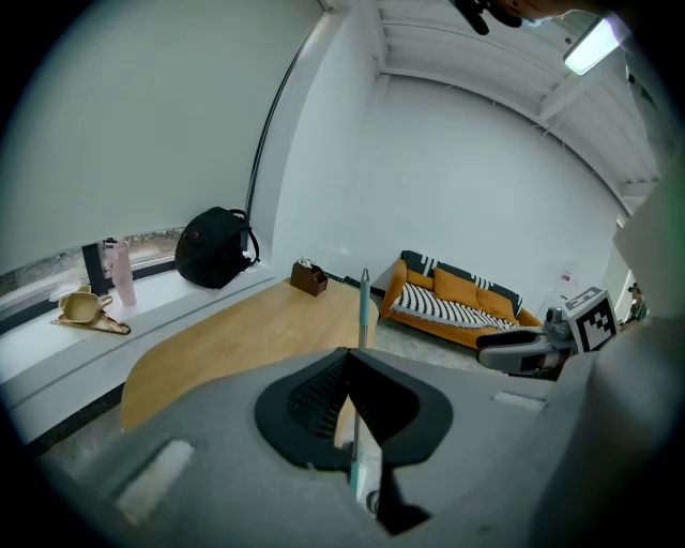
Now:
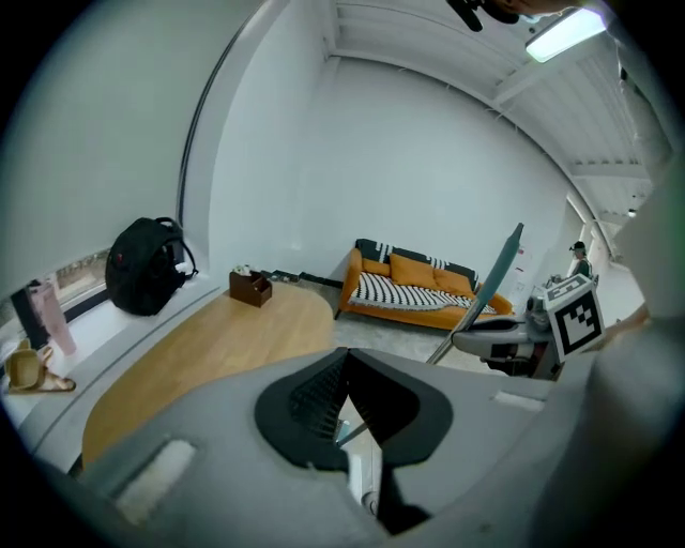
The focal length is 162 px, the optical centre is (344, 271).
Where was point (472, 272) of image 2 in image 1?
[516, 296]
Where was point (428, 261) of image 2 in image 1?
[472, 280]
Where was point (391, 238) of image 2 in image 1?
[436, 253]
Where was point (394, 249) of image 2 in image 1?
[439, 264]
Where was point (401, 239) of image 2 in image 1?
[448, 254]
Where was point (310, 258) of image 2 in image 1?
[357, 264]
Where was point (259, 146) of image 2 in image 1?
[322, 157]
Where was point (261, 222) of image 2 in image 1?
[317, 225]
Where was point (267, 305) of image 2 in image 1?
[321, 296]
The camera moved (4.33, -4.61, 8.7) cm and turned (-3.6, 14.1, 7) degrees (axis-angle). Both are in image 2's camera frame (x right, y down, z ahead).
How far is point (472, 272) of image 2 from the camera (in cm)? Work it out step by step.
In image 1: (516, 296)
Lens distortion: too large to triangulate
Estimated depth ≈ 170.0 cm
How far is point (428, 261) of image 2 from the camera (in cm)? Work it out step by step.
In image 1: (472, 280)
Lens distortion: too large to triangulate
Estimated depth ≈ 169.1 cm
